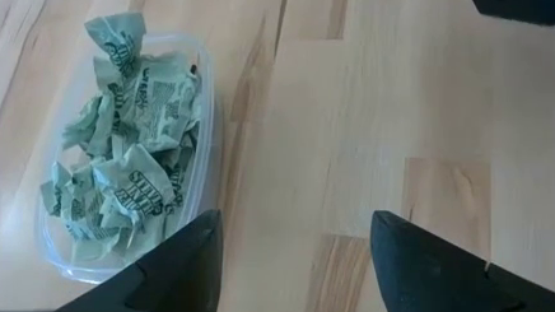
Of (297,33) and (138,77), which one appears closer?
(138,77)

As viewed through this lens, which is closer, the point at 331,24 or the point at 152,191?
the point at 152,191

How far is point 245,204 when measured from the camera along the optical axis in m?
0.243

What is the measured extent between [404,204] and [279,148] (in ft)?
0.259

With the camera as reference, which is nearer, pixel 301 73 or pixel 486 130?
pixel 486 130

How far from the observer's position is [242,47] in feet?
0.945

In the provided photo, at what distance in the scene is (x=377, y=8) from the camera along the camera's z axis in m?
0.273

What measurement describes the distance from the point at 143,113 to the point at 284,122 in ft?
0.278

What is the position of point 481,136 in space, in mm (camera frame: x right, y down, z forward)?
(110, -10, 226)

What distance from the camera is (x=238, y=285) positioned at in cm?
22.6

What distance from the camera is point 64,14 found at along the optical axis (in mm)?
347

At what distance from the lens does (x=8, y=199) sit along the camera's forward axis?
11.27 inches

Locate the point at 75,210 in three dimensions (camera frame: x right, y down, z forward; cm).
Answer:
(-10.7, 2.9, 21.3)

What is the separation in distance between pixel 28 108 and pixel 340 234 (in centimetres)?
26.0

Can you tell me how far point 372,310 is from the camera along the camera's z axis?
20.7cm

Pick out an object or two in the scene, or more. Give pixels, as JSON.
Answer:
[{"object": "shallow clear tub", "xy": [196, 115]}]

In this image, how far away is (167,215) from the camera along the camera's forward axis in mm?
215

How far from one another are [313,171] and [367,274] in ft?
0.210
